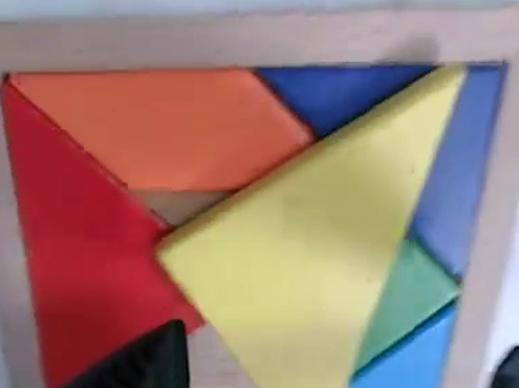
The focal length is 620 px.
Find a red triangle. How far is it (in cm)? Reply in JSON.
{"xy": [101, 286], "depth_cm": 14.1}
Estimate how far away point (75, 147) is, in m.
0.12
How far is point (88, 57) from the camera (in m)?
0.12
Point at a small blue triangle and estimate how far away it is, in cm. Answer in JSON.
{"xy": [398, 387], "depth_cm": 15.0}
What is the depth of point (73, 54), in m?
0.12
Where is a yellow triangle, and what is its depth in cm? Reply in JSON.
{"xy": [285, 266], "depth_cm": 13.1}
